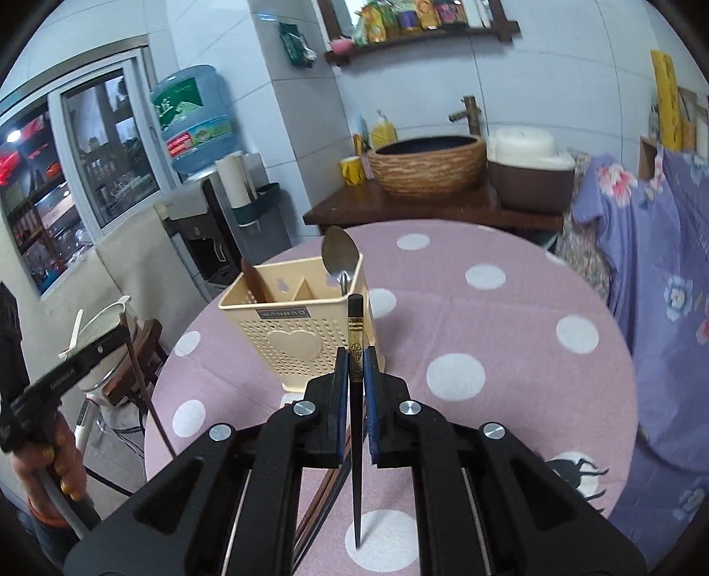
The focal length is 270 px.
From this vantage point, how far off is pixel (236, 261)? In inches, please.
33.7 inches

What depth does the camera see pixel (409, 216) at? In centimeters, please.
70.8 centimeters

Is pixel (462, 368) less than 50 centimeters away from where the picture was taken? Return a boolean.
True

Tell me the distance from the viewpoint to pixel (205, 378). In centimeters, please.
37.9 centimeters

